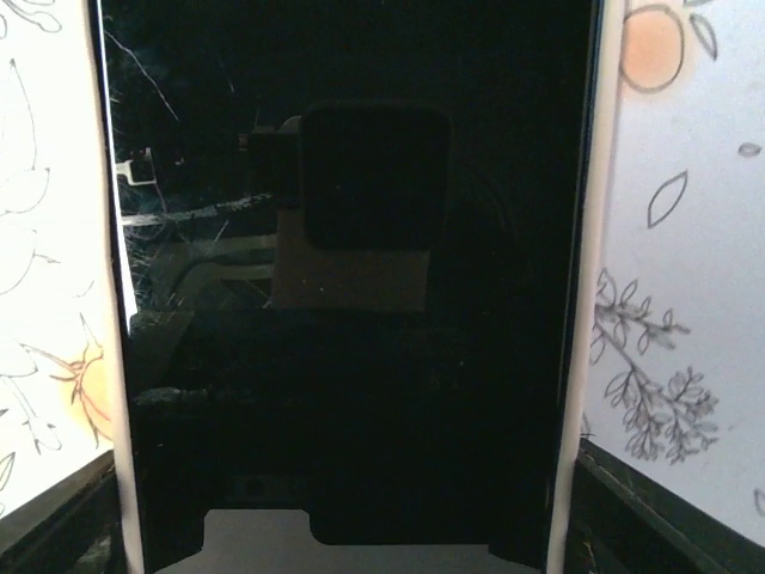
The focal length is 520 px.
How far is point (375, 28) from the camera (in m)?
0.08
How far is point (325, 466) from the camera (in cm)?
8.8
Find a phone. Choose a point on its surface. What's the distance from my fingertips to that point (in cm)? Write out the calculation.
Where the fingertips would meet: pixel (347, 474), depth ~ 9.5 cm
Phone: pixel (354, 335), depth ~ 8.4 cm
Forward = object depth - fingertip depth = 8.4 - 9.5 = -1.1 cm
Right of the fingertips ~ 0.1 cm
Down from the fingertips ~ -2.7 cm
Straight-line distance = sqrt(forward**2 + right**2 + down**2) = sqrt((-1.1)**2 + 0.1**2 + (-2.7)**2) = 2.9 cm
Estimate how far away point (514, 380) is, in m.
0.09
